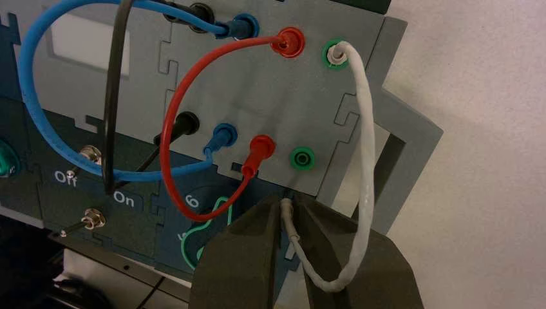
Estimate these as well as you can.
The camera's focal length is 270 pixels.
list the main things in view cables, sockets, toggle switches, panel, gripper jaws
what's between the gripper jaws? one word cable
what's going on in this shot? A dark gripper holds one end of a cable in front of an electrical panel with coloured leads and switches.
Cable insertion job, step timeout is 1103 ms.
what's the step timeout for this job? 1103 ms
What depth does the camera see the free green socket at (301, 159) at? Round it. roughly 15 centimeters
